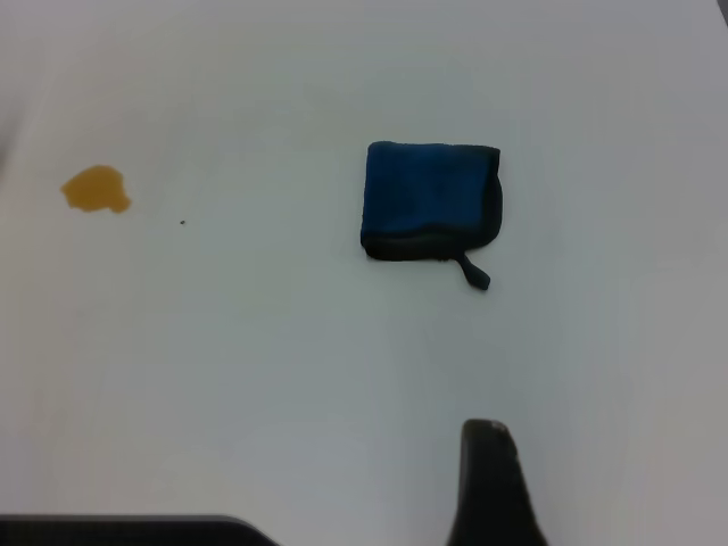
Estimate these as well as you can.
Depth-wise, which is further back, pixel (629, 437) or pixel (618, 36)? Pixel (618, 36)
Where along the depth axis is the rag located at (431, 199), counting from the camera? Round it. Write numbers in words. Fifty-seven centimetres
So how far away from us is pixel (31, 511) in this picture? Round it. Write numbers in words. Forty-seven centimetres
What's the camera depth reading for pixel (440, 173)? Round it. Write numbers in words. Fifty-eight centimetres
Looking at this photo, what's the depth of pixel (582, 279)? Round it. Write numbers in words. Fifty-four centimetres
